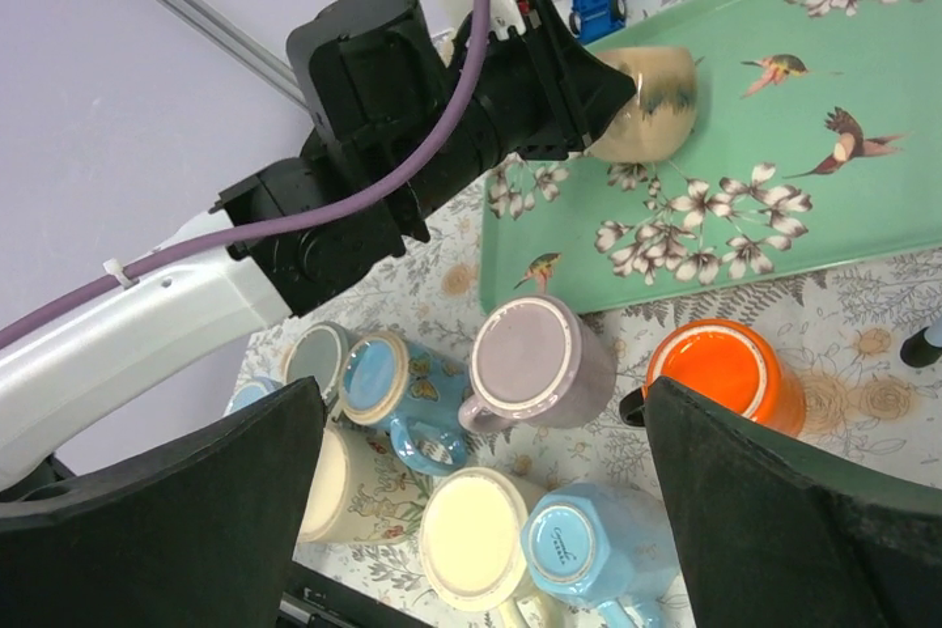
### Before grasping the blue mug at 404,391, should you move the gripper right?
No

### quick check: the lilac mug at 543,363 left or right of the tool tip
Right

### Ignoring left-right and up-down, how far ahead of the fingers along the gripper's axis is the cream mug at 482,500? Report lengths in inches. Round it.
3in

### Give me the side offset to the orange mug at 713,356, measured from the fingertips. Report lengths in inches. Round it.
Right: 6in

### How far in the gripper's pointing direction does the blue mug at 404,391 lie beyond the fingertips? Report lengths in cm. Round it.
17cm

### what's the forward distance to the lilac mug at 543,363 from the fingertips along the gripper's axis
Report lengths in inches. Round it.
7in

